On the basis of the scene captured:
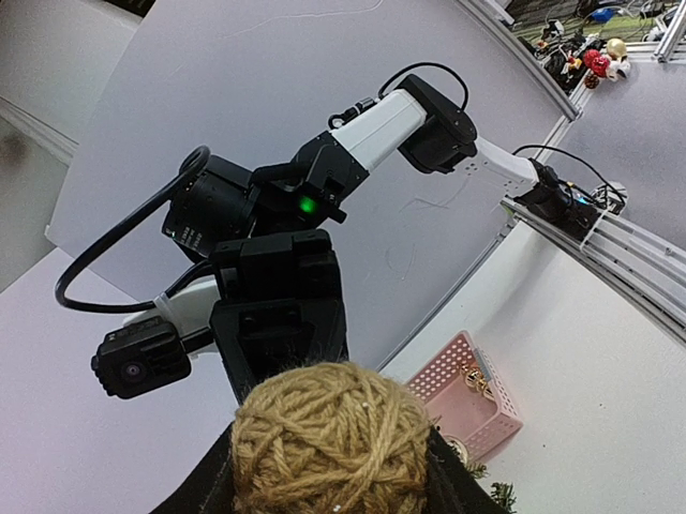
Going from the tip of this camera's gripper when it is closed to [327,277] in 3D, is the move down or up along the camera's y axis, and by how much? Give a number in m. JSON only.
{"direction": "up", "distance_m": 0.040}

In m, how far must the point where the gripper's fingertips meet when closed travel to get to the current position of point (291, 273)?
0.097

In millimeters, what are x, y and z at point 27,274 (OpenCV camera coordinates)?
(-718, 55, 649)

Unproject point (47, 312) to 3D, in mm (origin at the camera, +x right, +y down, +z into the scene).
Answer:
(-625, 134, 624)

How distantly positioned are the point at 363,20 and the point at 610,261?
25.88 inches

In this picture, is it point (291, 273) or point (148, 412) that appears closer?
point (291, 273)

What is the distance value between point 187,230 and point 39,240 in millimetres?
1296

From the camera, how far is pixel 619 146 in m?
0.573

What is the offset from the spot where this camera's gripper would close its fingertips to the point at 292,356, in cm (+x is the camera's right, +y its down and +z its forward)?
(-1.9, -0.3, 7.6)

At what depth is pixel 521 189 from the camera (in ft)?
1.880

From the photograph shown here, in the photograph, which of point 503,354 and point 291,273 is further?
point 503,354

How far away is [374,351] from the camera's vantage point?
3.172ft

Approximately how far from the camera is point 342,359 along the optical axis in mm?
165

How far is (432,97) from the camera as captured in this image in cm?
42.3

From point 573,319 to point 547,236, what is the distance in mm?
220

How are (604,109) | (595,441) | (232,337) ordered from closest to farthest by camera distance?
(232,337) < (595,441) < (604,109)

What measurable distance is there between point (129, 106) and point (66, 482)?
0.743 m

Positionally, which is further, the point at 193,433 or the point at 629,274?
the point at 193,433

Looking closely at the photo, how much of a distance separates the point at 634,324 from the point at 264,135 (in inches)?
29.84

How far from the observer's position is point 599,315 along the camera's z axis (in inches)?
18.68

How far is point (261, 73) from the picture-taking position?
67.8cm

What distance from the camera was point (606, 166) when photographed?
589 millimetres

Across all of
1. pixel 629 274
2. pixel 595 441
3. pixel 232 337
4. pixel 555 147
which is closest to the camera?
pixel 232 337

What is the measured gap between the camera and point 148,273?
0.829 metres

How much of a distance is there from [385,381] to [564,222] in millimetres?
707

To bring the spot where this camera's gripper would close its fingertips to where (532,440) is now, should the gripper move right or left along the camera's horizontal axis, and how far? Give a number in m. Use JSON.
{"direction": "right", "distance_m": 0.310}

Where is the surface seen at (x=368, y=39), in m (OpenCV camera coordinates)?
(0.073, -0.439, 0.668)
